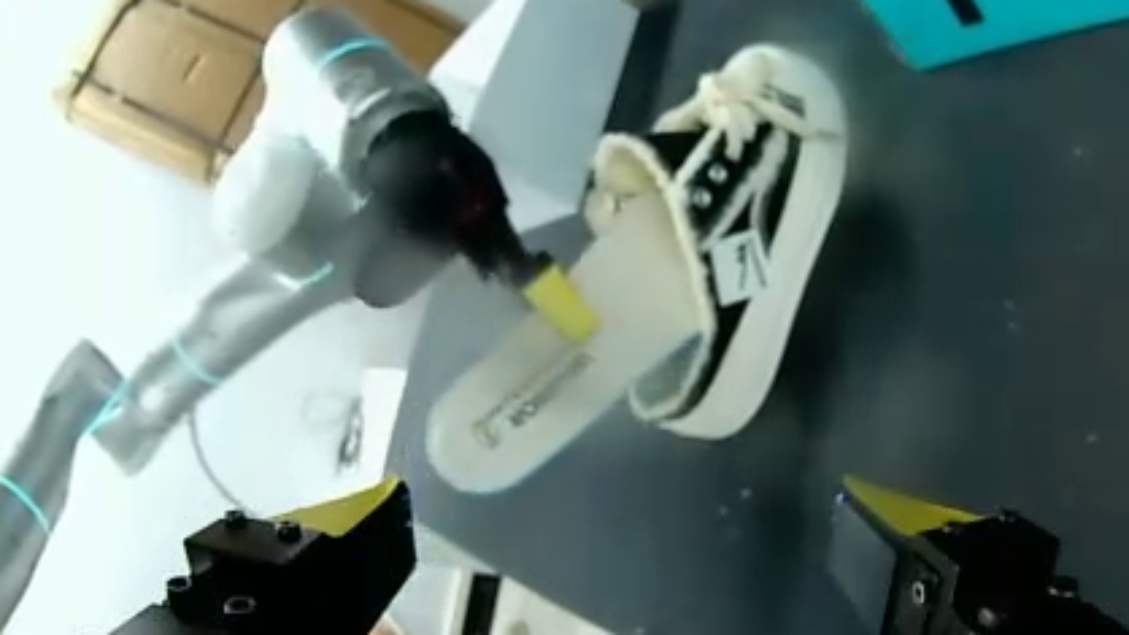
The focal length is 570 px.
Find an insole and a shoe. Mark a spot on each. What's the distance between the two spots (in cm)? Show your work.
Insole: at (536, 393), depth ~ 28.4 cm
Shoe: at (741, 163), depth ~ 30.2 cm
Difference in the image plane ~ 16.2 cm
Depth difference = 30.2 - 28.4 = 1.8 cm
Straight-line distance = sqrt(difference in the image plane**2 + depth difference**2) = sqrt(16.2**2 + 1.8**2) = 16.3 cm
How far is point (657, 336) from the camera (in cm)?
29.4
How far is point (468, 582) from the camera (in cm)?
165.9
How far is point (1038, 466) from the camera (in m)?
0.18
